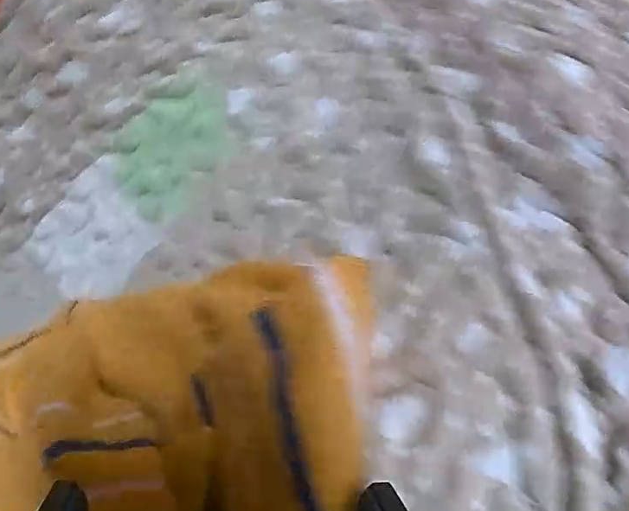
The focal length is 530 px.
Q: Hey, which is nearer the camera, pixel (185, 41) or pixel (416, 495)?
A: pixel (416, 495)
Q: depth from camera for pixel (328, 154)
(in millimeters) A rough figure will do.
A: 192
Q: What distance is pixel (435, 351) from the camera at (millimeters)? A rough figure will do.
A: 136
